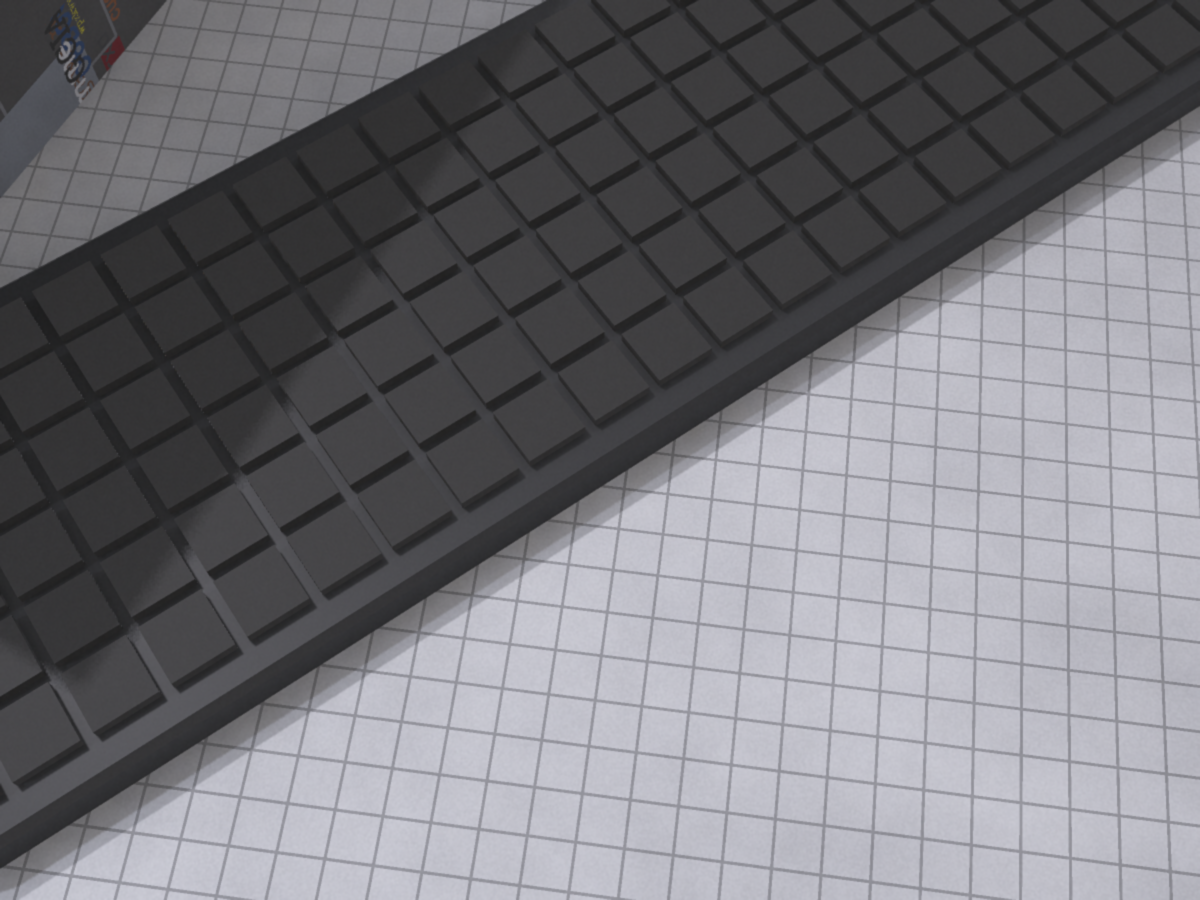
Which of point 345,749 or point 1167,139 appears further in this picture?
point 1167,139

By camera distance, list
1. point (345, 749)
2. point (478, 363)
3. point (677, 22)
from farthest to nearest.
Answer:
1. point (677, 22)
2. point (478, 363)
3. point (345, 749)

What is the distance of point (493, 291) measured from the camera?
369mm

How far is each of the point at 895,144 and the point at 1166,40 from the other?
0.08 metres

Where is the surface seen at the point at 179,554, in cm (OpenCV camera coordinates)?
(-9.6, 2.4, 33.7)

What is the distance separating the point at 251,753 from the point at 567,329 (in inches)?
4.94

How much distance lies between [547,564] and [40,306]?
144 millimetres

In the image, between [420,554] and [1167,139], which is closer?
[420,554]

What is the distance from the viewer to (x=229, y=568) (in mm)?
338

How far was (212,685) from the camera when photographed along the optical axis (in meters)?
0.33

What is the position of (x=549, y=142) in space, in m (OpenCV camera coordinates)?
(-0.013, -0.082, 0.391)

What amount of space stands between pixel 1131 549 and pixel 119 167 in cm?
28.6

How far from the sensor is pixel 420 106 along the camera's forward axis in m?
0.39

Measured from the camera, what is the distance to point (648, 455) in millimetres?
364

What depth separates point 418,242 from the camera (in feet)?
1.23

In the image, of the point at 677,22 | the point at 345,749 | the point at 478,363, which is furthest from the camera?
the point at 677,22

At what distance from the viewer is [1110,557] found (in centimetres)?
35.5

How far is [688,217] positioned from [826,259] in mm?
37

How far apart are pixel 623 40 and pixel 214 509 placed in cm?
17.3

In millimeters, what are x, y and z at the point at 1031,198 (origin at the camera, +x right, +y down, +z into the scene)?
(114, -66, 388)

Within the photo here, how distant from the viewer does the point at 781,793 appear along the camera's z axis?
0.33 metres

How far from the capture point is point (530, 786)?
33.0 centimetres
